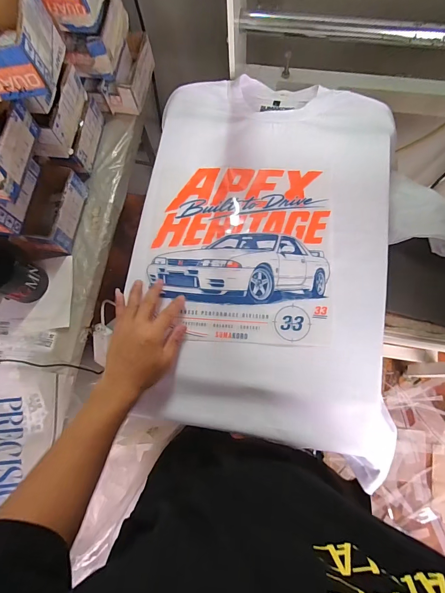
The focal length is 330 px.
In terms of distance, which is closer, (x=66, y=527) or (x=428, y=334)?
(x=66, y=527)

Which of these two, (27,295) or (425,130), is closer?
(27,295)

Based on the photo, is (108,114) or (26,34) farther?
(108,114)

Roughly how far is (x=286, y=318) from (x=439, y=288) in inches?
12.28

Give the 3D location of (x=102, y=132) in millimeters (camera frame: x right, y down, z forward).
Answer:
(-276, -376, 748)

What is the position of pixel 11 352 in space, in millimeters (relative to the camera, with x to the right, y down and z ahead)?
(-409, 110, 632)

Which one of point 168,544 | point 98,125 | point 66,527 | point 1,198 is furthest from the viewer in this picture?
point 98,125

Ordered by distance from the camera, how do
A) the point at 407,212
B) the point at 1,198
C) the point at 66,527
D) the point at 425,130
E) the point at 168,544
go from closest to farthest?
1. the point at 66,527
2. the point at 168,544
3. the point at 1,198
4. the point at 407,212
5. the point at 425,130

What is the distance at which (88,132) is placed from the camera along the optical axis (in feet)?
2.291

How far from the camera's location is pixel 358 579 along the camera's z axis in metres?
0.239

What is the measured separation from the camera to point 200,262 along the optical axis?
52.7cm

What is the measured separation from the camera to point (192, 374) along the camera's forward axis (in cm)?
48.9

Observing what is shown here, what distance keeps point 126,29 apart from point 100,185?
0.338 m

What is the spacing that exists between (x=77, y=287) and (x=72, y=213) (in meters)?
0.152

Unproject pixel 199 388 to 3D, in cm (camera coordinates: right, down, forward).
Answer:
(-3.4, 13.7, 48.6)

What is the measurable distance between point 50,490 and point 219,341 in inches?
10.68

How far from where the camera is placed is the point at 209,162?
57.5 centimetres

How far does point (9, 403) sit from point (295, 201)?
636mm

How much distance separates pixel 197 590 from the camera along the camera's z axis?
0.381 metres

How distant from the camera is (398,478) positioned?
1180 millimetres

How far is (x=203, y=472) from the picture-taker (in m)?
0.430

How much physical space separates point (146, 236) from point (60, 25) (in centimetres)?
45.1

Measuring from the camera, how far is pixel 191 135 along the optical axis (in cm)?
58.2
